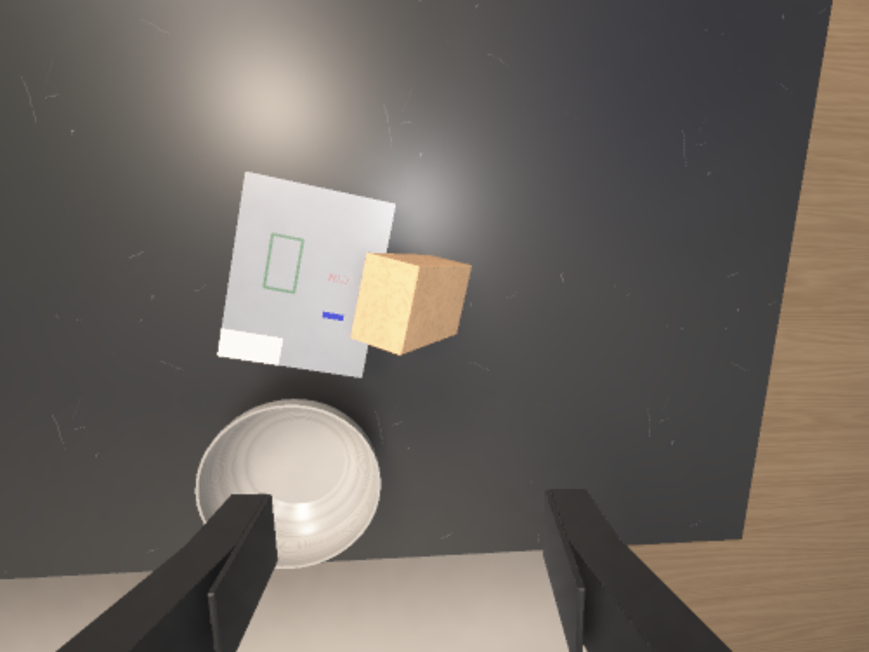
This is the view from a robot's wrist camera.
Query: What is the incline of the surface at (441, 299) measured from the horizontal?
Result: About 59 degrees
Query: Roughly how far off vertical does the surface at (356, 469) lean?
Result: About 58 degrees
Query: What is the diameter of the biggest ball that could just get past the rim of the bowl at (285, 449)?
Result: About 12 cm
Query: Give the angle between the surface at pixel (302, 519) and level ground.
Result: About 32 degrees
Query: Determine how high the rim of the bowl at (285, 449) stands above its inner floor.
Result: About 3 cm
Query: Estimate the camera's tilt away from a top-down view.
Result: About 16 degrees
